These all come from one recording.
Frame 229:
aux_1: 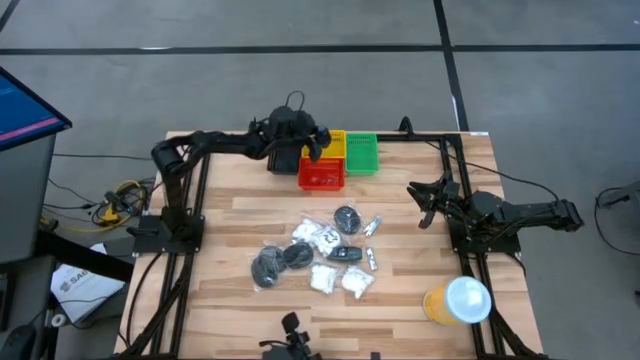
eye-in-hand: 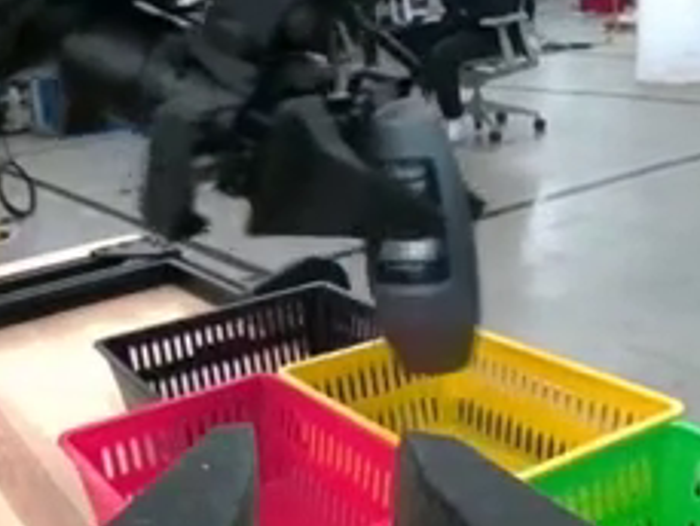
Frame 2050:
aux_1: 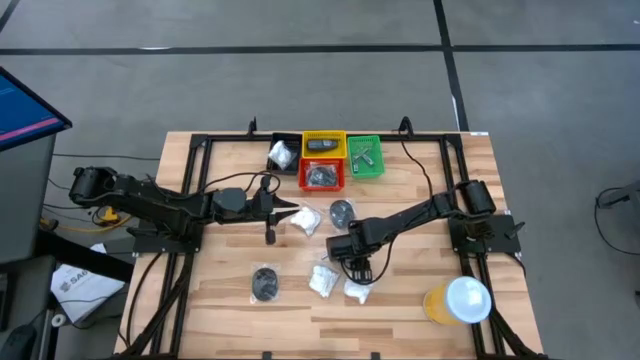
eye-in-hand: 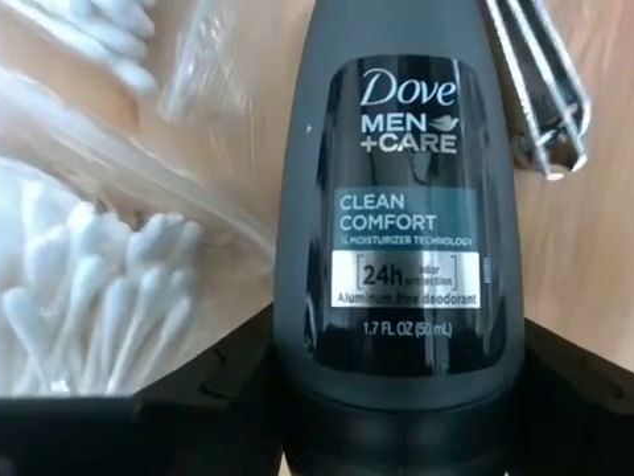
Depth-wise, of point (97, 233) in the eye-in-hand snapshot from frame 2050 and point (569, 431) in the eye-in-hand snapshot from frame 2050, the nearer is point (569, 431) in the eye-in-hand snapshot from frame 2050.
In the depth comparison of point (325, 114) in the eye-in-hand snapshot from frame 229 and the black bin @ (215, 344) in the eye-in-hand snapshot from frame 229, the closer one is point (325, 114) in the eye-in-hand snapshot from frame 229.
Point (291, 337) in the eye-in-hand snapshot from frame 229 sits 0.618 m from the camera.
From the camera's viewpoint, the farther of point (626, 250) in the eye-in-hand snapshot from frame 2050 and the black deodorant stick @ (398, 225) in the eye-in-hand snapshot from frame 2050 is point (626, 250) in the eye-in-hand snapshot from frame 2050.
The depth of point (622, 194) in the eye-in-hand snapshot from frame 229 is 4.255 m.
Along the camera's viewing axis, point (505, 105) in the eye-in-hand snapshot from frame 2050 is 0.084 m out.
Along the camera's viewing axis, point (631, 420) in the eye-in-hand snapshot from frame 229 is 0.446 m out.
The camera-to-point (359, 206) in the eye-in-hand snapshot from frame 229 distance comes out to 0.410 m.
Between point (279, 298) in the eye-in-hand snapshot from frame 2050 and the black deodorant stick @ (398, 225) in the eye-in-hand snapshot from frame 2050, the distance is 0.025 m.
